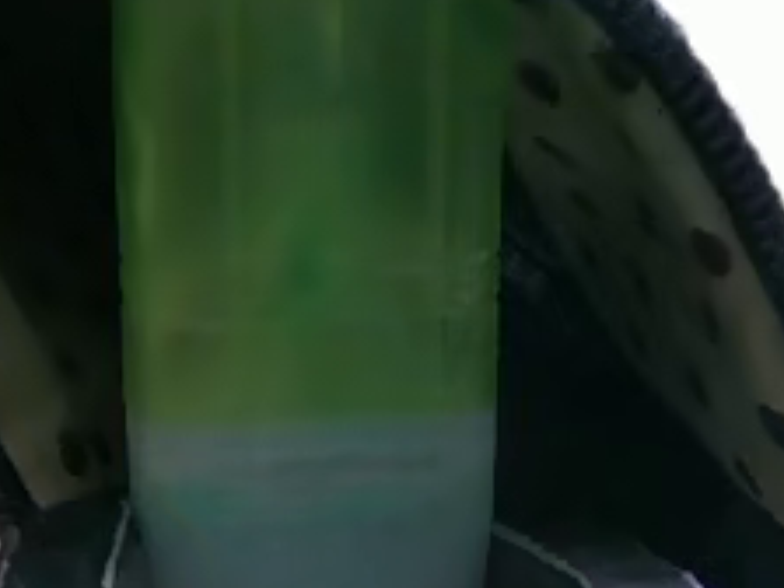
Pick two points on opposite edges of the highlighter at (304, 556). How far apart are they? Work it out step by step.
Physical size: about 2.2 cm
Endpoints: (148, 556), (484, 556)
Size in pixels = 484 - 148 = 336 px
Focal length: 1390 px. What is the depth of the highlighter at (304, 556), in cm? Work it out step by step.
Depth = focal length * physical size / size in pixels = 1390 * 2.2 / 336 = 9.1 cm
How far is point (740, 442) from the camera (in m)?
0.098
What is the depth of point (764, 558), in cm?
9.9
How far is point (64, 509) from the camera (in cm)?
9.1
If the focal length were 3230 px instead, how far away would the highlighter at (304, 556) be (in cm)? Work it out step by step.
Depth = focal length * physical size / size in pixels = 3230 * 2.2 / 336 = 21.1 cm
